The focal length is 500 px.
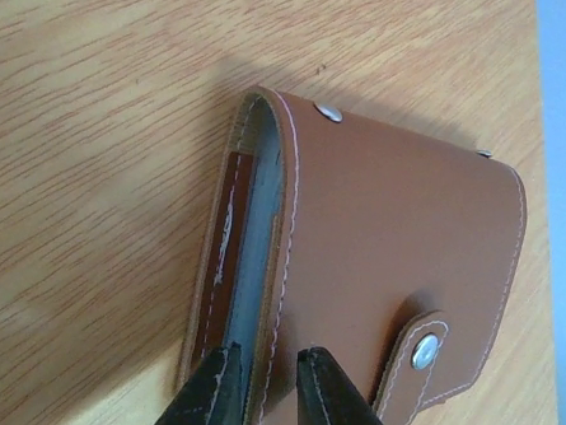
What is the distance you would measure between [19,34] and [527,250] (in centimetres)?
20.6

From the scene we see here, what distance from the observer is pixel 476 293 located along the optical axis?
0.489ft

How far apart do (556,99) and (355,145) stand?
0.551 ft

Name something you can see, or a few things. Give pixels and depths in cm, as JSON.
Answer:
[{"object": "wallet", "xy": [384, 241], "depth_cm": 11.1}]

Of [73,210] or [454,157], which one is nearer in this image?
[73,210]

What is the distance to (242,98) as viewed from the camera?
99mm

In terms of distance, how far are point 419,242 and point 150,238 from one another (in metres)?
0.063

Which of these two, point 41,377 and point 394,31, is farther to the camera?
point 394,31

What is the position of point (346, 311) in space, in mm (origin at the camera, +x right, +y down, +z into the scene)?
(13, 21, 106)

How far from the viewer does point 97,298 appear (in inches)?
3.54

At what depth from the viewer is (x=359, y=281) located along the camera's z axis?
0.107 meters

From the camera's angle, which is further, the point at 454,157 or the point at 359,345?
the point at 454,157

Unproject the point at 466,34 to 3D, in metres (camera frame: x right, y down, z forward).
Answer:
(0.056, -0.055, 0.153)

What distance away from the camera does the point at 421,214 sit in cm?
11.9

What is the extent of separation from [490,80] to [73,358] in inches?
5.94

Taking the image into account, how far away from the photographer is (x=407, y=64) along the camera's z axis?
0.137 m

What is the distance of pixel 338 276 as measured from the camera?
0.102 metres

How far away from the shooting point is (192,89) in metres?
0.094
